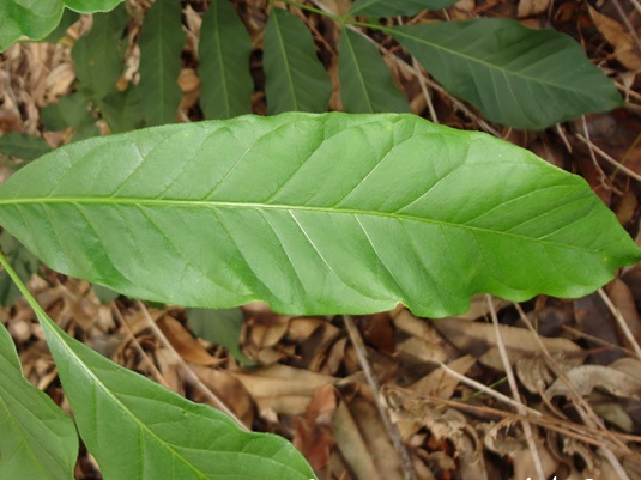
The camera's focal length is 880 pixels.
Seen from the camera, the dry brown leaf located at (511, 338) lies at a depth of 38.9 cm.
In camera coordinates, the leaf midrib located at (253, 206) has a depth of 21.6 cm.
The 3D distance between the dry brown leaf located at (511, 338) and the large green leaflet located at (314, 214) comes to 20.7 cm.
